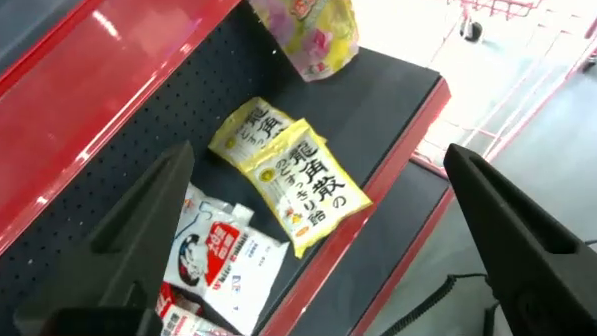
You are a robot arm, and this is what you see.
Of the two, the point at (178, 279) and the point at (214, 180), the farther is the point at (214, 180).
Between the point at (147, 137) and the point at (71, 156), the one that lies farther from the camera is the point at (147, 137).
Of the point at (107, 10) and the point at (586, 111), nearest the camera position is the point at (107, 10).
